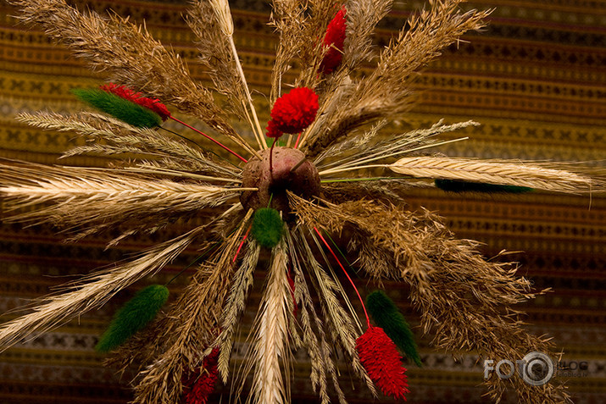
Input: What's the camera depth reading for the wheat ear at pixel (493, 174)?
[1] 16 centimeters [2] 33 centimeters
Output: 2
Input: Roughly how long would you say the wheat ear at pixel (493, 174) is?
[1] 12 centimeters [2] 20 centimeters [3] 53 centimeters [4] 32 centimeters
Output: 1
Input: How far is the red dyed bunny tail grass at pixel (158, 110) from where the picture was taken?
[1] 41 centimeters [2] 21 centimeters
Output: 1
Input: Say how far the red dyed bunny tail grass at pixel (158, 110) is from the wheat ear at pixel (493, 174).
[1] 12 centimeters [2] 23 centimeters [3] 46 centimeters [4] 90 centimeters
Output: 2
